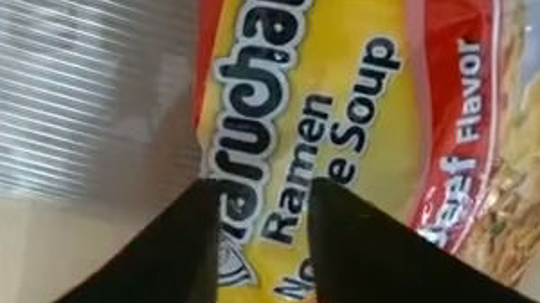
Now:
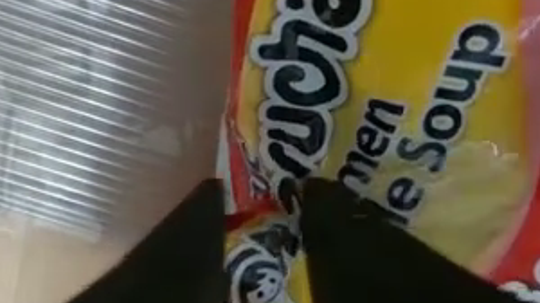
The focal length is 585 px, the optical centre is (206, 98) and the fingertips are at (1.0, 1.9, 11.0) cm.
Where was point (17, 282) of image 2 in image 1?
[24, 246]
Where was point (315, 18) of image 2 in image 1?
[265, 41]
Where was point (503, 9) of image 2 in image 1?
[395, 27]
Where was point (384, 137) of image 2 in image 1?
[320, 124]
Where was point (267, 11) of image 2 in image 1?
[227, 39]
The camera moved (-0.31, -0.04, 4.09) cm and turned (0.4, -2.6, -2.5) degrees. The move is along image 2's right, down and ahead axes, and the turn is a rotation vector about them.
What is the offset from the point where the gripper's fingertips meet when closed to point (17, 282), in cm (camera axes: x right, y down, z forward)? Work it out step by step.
Same point in image 1: (24, 246)
Lens distortion: small
Corrected for the turn = (24, 246) rotated by (-0.4, 2.6, 2.5) degrees = (46, 241)
Disparity in y = 241 - 282 = -41 px
Pixels from centre = 241 - 98 = 143 px
Depth = (focal length · move down - pixels from centre · move ahead) / disparity = (585 · (-0.04) - 143 · 4.09) / (-41) = (-23.4 - 584.87) / (-41) = -608.27 / (-41) = 14.8 cm
Right of the camera = (x - centre x) · depth / focal length = (17 - 206) · 14.8 / 585 = -4.8 cm
Down from the camera = (y - centre y) · depth / focal length = (282 - 98) · 14.8 / 585 = 4.7 cm
From the fingertips = (right, down, depth) - fingertips = (-4.8, 4.7, 14.8) - (1.0, 1.9, 11.0) = (-5.8, 2.8, 3.8) cm
Between the fingers? no
